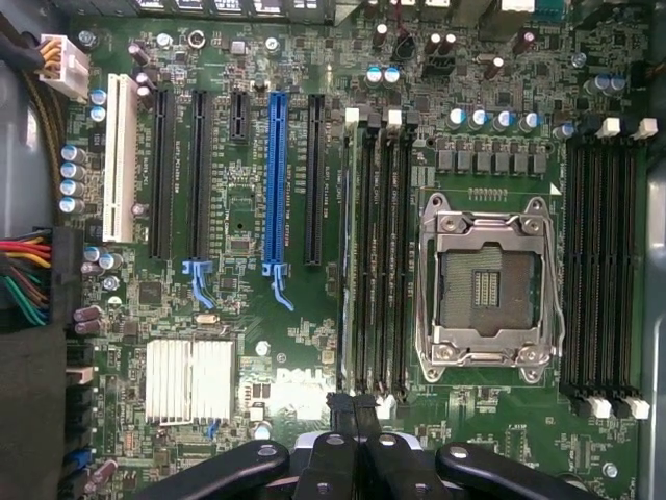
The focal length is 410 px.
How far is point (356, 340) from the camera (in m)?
0.23
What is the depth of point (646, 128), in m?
0.21
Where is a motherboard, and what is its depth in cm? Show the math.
Position in the image: (385, 203)
Edge pixels: (81, 250), (642, 250)
Span in the image = 642 - 81 = 561 px
Real span ≈ 31.1 cm
Depth = focal length · real span / span in the image = 410 · 31.1 / 561 = 22.7 cm
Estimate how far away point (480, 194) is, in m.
0.23
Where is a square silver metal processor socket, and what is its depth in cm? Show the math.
Position in the image: (489, 311)
Edge pixels: (489, 214), (489, 366)
Span in the image = 366 - 214 = 152 px
Real span ≈ 8.3 cm
Depth = focal length · real span / span in the image = 410 · 8.3 / 152 = 22.4 cm
